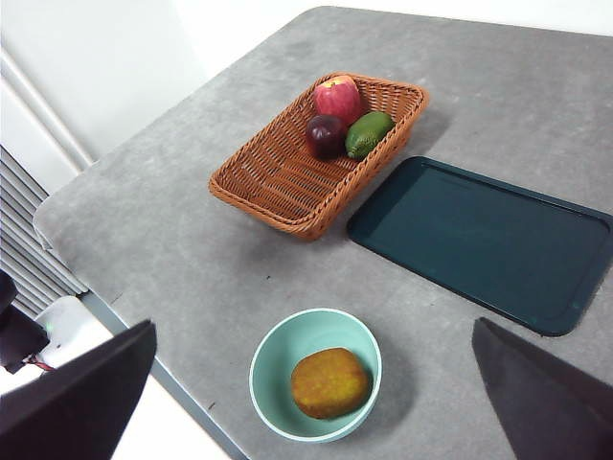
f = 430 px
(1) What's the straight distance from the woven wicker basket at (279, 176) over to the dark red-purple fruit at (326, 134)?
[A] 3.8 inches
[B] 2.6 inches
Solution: [A]
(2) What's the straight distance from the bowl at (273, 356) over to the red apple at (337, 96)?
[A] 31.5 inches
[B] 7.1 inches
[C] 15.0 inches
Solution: [C]
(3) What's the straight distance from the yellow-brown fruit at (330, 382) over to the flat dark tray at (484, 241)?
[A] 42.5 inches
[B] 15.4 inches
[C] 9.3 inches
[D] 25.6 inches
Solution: [C]
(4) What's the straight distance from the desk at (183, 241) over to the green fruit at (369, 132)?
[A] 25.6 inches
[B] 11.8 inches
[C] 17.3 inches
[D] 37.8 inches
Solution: [B]
